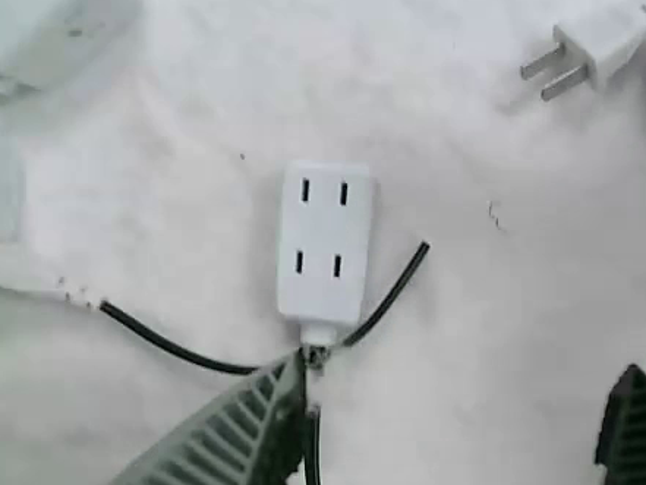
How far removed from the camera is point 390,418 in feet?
0.719

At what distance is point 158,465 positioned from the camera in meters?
0.097

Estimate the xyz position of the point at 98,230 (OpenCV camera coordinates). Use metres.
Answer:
(-0.079, -0.004, 0.236)

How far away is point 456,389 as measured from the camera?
21.6cm

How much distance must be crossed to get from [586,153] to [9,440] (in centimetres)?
22.3

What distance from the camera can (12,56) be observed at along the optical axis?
8.30 inches

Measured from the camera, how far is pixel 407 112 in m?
0.219

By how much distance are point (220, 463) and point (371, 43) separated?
0.526 feet

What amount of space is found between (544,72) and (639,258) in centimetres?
6.7

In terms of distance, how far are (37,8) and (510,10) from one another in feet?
0.481

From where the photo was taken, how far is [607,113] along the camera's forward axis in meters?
0.210

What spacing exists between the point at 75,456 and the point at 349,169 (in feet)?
0.464

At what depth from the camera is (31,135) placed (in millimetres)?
240

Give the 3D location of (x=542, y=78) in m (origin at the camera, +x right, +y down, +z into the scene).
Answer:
(0.071, -0.053, 0.212)

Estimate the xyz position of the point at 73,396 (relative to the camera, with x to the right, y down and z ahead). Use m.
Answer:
(-0.088, 0.055, 0.238)

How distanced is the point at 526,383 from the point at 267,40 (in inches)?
5.62

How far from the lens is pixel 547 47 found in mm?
211

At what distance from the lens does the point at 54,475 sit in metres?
0.238
